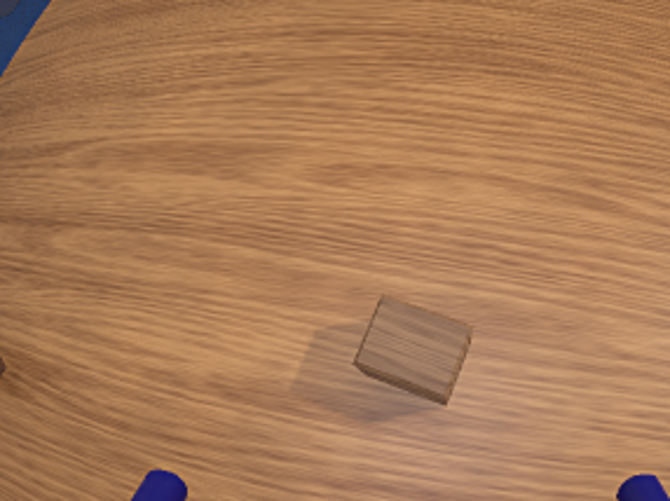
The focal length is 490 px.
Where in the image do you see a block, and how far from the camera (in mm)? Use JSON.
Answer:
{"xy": [413, 349], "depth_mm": 185}

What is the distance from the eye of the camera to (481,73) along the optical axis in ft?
0.894

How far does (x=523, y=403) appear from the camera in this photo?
198mm

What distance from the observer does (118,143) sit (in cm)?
31.8

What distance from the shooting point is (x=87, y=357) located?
0.260 metres

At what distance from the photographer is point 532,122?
9.93 inches

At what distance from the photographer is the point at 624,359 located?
19.4cm

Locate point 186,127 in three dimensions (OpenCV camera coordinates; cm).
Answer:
(-9.8, -8.1, 30.7)

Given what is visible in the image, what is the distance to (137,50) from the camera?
0.358 metres

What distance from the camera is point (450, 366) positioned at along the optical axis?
179 millimetres

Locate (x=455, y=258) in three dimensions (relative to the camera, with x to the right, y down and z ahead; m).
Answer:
(0.058, 0.003, 0.232)

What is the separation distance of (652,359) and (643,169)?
0.344 ft
